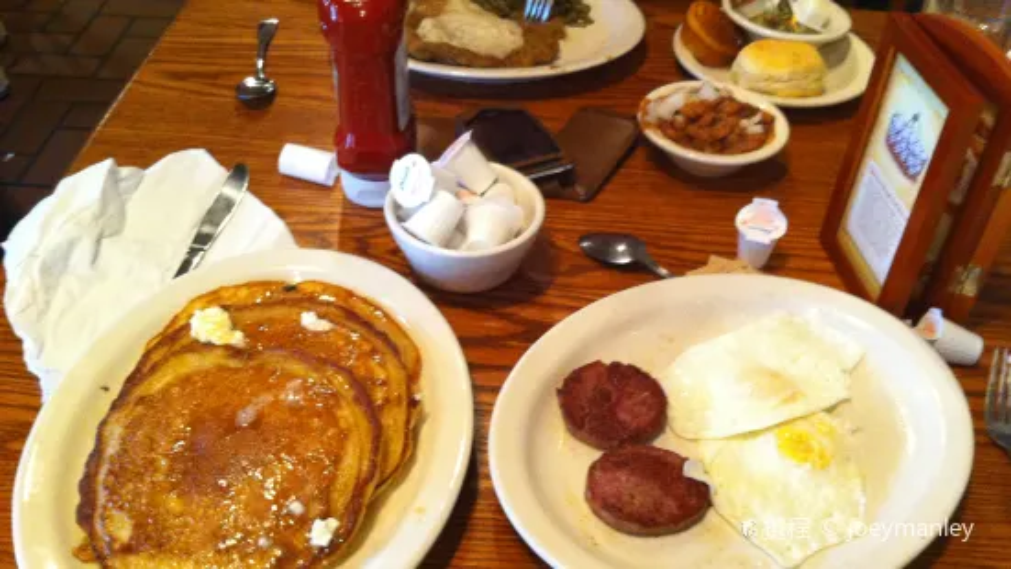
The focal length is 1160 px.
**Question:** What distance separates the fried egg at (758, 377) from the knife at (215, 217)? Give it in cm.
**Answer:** About 41.6 cm, straight-line.

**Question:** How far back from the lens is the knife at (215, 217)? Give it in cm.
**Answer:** 87.0 cm, roughly.

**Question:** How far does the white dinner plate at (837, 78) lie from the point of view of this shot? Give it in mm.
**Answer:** 1042 mm from the camera.

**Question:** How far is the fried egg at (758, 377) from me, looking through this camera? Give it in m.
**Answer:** Around 0.730 m.

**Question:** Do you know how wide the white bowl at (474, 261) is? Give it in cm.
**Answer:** roughly 9.7 cm

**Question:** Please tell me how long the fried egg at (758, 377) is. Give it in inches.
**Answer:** around 5.0 in

